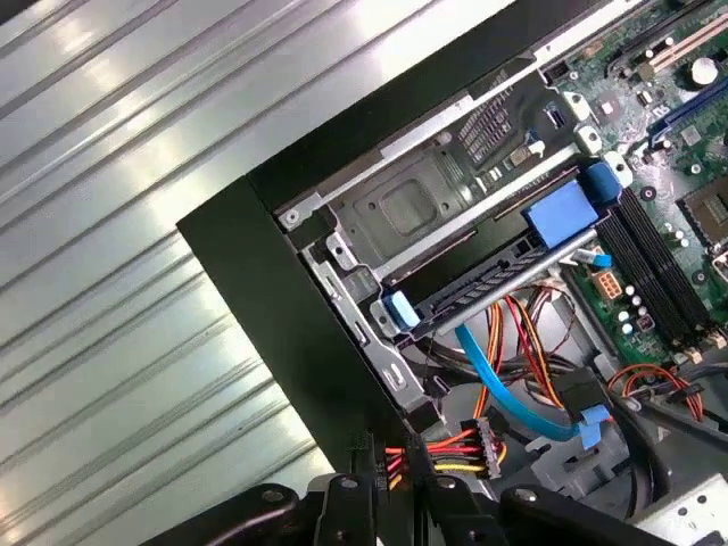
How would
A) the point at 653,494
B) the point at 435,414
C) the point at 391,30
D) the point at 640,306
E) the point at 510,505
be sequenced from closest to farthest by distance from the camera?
the point at 510,505 → the point at 435,414 → the point at 653,494 → the point at 640,306 → the point at 391,30

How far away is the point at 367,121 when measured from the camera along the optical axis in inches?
7.19

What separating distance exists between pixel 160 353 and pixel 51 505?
15.3 cm

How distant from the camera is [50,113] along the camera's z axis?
35.6 cm

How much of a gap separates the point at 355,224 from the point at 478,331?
0.126 meters

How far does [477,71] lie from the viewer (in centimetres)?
18.2

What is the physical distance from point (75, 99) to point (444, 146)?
29.7cm

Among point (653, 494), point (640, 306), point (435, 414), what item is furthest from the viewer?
point (640, 306)

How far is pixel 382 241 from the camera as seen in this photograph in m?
0.353

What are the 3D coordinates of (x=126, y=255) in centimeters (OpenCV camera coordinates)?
(-19.2, -1.9, 36.1)

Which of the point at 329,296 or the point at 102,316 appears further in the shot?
the point at 102,316

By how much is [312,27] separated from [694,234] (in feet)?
1.109

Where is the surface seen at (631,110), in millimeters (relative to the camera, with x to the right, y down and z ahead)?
(203, -127, 337)

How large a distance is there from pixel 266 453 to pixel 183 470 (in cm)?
6.9

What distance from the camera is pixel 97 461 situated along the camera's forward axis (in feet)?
1.182

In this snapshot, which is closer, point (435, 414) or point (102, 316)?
point (435, 414)

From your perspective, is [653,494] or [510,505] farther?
[653,494]

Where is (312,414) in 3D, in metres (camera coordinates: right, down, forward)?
(-0.021, 0.056, 0.185)

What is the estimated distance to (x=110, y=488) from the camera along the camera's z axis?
0.360 metres

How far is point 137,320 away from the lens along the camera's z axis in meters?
0.360

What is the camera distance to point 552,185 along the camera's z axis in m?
0.202

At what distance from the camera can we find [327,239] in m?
0.197

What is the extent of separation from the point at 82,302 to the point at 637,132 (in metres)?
0.455
